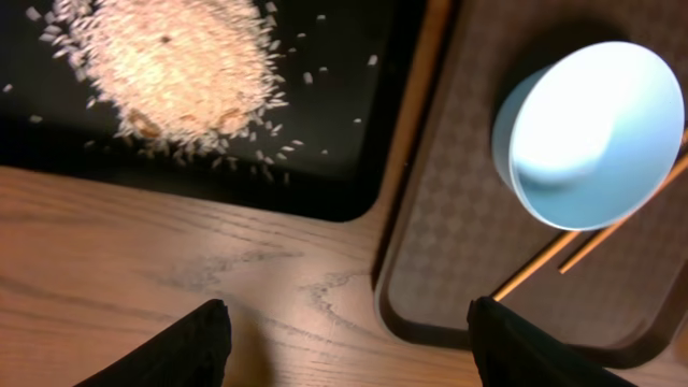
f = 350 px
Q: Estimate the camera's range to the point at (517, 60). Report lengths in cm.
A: Roughly 24.7 centimeters.
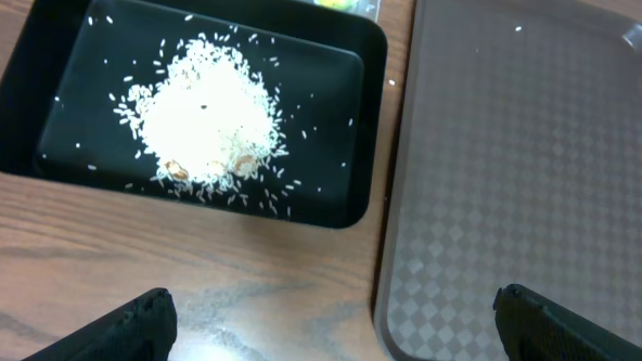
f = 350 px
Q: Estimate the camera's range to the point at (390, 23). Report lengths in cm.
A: Roughly 35.7 centimeters.
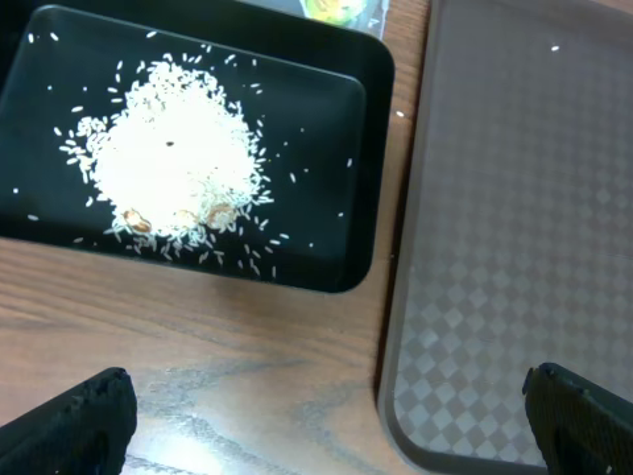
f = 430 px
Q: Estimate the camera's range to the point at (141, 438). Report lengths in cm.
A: Roughly 26.8 centimeters.
